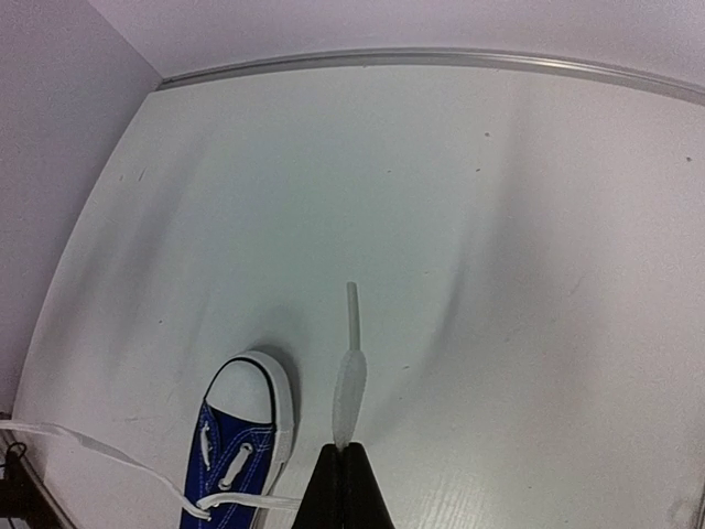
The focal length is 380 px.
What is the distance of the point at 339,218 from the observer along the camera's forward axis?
0.36 metres

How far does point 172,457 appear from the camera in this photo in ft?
1.07

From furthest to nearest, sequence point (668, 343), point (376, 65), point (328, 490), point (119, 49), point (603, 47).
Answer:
point (119, 49) > point (376, 65) > point (603, 47) > point (668, 343) > point (328, 490)

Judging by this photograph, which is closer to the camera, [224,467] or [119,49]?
[224,467]

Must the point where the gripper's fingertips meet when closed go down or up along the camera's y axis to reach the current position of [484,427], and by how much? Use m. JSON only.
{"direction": "down", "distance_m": 0.067}

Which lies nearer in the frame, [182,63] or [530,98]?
[530,98]

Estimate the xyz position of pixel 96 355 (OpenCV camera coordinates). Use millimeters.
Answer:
(-329, 119, 420)

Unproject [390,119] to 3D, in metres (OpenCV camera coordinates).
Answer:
(0.049, -0.154, 0.381)

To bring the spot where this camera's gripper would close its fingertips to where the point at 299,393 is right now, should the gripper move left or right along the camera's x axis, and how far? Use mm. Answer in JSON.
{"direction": "left", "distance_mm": 41}

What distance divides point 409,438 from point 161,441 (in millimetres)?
258

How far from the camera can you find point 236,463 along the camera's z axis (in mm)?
250

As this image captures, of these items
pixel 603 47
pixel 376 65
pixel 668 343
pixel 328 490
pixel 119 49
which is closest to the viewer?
pixel 328 490

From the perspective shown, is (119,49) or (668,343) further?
(119,49)

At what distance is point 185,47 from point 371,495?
2.374ft

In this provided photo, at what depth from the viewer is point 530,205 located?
0.29 meters

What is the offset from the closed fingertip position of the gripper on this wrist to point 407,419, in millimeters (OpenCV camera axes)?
(45, 66, 176)

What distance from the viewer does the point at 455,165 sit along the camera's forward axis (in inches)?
13.14

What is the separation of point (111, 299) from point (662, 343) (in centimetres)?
60.1

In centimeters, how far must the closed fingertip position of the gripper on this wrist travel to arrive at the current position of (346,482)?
2.0

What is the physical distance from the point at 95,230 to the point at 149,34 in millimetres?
374

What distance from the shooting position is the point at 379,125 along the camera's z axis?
1.261 feet

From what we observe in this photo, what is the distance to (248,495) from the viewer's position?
251mm

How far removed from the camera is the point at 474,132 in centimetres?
33.9

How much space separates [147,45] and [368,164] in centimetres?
56.3

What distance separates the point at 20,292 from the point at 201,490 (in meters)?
0.54

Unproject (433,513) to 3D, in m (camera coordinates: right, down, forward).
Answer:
(0.066, 0.183, 0.235)

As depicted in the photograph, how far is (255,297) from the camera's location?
359 mm
